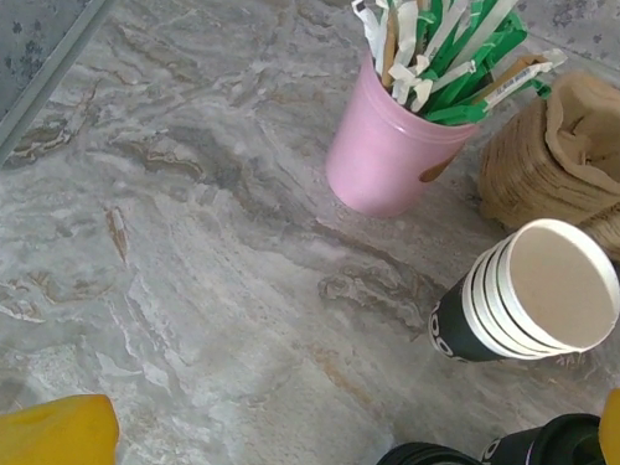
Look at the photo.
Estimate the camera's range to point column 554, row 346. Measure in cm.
29.6 centimetres.
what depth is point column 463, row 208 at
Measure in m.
0.506 metres.
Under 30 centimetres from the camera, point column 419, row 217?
No.
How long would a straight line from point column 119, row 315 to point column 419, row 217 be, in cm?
29.2 centimetres.
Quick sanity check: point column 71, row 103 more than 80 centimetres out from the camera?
No.
